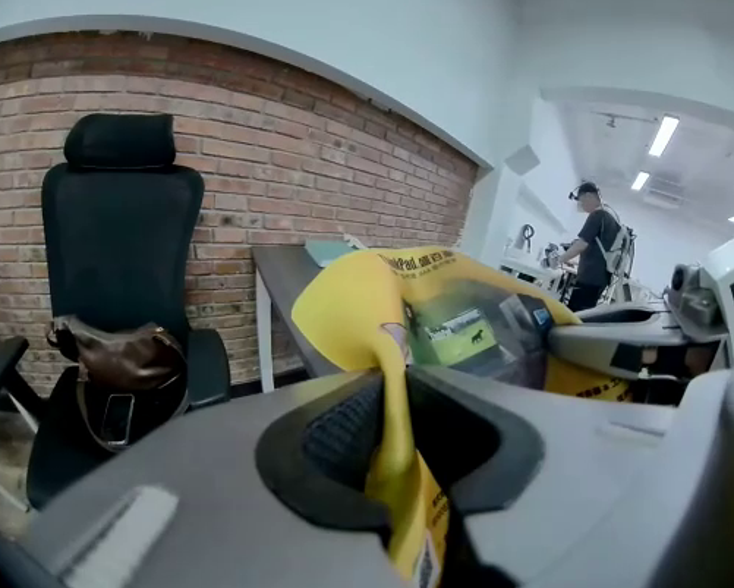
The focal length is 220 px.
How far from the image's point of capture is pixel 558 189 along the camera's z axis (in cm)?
255.4

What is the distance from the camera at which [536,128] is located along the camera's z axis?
3.359ft

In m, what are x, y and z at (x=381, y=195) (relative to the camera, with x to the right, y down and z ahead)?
(0.064, -0.475, 1.001)

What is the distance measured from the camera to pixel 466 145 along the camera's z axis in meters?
1.002

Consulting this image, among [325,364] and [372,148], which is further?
[372,148]

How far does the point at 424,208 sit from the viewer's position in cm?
120.4

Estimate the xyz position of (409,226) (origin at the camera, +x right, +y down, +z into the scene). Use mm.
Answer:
(237, -381, 1194)

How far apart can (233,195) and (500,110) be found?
67.30 inches

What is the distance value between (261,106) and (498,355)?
91.4 centimetres

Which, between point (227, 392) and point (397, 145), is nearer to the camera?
point (227, 392)

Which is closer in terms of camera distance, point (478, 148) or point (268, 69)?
point (268, 69)

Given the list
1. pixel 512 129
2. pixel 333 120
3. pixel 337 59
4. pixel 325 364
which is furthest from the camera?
pixel 512 129

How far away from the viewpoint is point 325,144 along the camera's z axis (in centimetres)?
74.8

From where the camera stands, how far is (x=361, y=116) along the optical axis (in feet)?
2.491

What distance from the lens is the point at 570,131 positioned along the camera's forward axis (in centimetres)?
225.7

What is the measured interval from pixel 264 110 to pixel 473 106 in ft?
3.705

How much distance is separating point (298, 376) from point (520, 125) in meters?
2.103

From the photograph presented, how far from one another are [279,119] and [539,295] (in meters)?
0.892

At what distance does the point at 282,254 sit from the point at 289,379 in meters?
0.699

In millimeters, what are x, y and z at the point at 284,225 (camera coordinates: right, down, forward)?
(-322, -258, 814)

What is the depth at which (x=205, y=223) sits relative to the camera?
652 mm

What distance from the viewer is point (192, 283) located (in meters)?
0.705

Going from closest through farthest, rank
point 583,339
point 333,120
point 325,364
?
point 583,339, point 325,364, point 333,120
